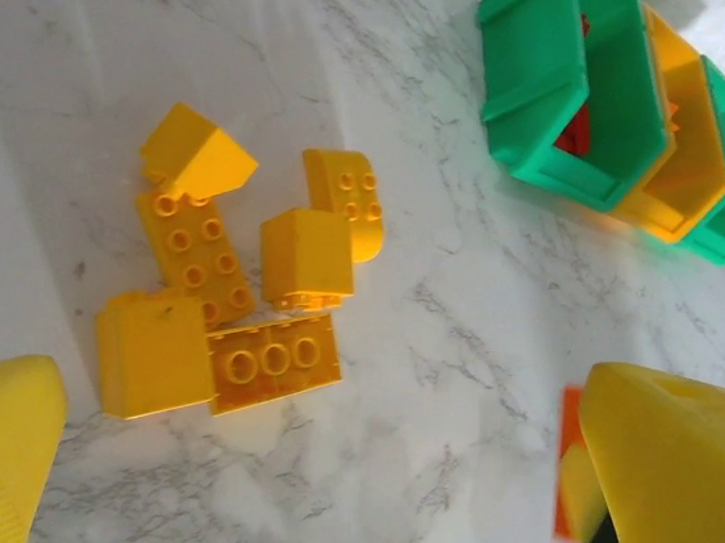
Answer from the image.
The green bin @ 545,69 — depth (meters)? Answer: 0.354 m
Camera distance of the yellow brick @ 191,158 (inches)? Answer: 8.0 in
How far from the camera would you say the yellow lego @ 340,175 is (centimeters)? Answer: 26.3 cm
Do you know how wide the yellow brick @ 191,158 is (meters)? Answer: 0.039 m
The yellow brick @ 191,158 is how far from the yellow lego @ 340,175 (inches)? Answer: 3.4 in
